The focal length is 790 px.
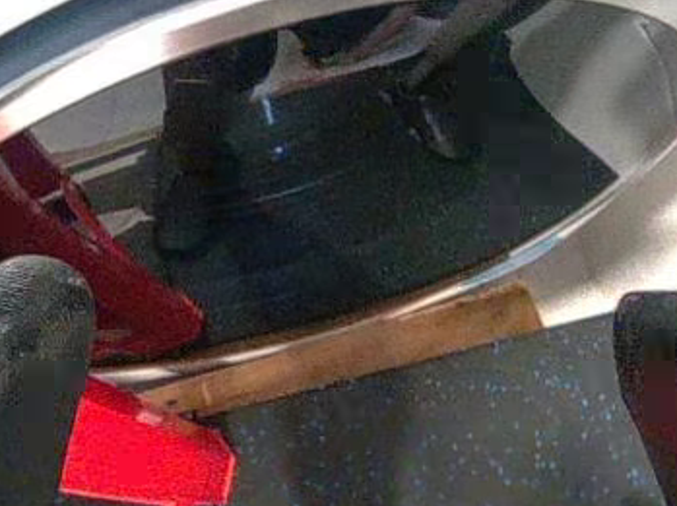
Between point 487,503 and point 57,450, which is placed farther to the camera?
point 487,503

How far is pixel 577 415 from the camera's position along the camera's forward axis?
691 mm

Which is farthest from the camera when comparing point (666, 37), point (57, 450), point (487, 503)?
point (487, 503)

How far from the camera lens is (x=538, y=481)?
2.208 ft

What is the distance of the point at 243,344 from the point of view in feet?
2.181

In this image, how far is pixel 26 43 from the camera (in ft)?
0.710

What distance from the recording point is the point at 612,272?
33.15 inches

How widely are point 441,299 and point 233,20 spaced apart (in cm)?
52.2

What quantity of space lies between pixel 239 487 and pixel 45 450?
23.92 inches

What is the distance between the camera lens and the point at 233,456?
0.665 m

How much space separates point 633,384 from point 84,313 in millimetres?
70

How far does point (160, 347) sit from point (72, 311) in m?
0.554

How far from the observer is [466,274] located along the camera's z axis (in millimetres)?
673

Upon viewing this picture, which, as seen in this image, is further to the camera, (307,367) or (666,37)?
(307,367)

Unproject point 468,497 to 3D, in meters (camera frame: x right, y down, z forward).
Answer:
(0.107, 0.203, 0.667)

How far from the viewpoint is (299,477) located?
66.4 centimetres

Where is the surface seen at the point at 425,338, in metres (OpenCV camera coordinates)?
(0.079, 0.078, 0.737)

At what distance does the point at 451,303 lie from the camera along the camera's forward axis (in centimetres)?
75.0

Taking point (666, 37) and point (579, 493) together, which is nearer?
point (666, 37)

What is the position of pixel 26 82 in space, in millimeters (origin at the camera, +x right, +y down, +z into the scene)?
(-89, -49, 216)

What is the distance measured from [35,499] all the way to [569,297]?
0.819 metres

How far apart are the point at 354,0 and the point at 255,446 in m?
0.512

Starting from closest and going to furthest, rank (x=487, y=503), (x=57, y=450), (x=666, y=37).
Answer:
(x=57, y=450)
(x=666, y=37)
(x=487, y=503)
